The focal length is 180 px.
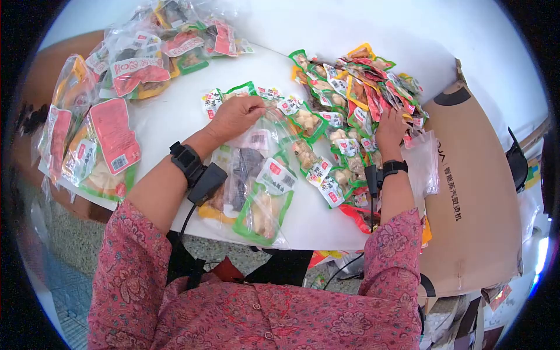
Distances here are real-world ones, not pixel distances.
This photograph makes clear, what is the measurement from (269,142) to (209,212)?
0.540 feet

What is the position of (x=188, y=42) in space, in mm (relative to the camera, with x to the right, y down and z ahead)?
(-236, -335, 312)

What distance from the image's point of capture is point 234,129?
0.910 ft

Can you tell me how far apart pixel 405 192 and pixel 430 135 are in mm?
287

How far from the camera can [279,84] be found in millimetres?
436

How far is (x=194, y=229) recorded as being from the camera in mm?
246

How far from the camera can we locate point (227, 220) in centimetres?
25.8

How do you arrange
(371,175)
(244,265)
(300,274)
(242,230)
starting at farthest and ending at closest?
(244,265) → (300,274) → (371,175) → (242,230)

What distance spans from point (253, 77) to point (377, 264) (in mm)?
482

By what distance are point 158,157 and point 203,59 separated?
0.955ft

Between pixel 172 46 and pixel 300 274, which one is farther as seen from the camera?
pixel 300 274

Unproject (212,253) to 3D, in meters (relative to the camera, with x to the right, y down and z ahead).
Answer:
(-0.392, 0.440, 0.882)

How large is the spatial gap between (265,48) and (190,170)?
1.612 ft

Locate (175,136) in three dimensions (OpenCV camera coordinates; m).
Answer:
(-0.183, -0.065, 0.261)

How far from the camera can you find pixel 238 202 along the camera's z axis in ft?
0.91

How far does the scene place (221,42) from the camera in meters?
0.37

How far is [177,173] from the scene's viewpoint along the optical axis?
0.22 metres

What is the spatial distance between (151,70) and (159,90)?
0.163 ft

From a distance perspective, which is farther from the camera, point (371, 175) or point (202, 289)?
point (371, 175)

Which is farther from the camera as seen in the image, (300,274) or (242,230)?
(300,274)

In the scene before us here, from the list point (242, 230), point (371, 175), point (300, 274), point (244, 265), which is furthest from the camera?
point (244, 265)

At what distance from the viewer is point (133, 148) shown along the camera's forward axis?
221 mm

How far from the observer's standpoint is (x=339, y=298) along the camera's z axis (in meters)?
0.21
